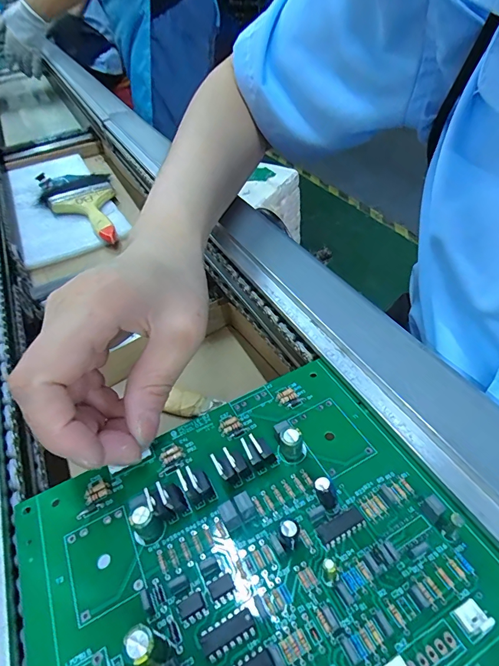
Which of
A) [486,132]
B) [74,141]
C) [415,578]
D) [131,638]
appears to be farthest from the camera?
[74,141]

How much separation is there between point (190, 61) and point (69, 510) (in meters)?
1.450

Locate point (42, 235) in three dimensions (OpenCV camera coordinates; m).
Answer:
(-0.284, -0.133, 0.543)

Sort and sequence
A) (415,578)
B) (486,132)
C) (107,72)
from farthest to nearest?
(107,72), (486,132), (415,578)

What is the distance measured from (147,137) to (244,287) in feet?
1.679

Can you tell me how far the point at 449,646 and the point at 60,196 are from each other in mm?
666

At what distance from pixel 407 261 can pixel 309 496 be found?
1882 mm

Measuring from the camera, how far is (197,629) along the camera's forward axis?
0.138 metres

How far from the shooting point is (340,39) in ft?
0.776

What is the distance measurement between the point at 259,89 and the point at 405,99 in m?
0.105

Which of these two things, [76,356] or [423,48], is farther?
[423,48]

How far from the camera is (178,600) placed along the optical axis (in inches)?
5.73

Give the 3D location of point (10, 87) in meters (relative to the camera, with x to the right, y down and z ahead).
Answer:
(-0.820, -0.845, 1.365)

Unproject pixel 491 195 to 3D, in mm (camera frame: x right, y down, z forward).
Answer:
(113, -64, 186)

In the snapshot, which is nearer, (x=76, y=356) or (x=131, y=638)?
(x=131, y=638)

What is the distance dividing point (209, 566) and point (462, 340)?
168mm

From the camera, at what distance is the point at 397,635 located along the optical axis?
132 mm

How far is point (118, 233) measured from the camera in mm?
523

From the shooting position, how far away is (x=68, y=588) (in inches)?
5.98

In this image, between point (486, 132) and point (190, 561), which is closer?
point (190, 561)

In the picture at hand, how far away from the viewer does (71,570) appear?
0.157m

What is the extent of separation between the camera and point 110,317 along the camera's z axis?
15.6cm

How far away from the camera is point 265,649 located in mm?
132
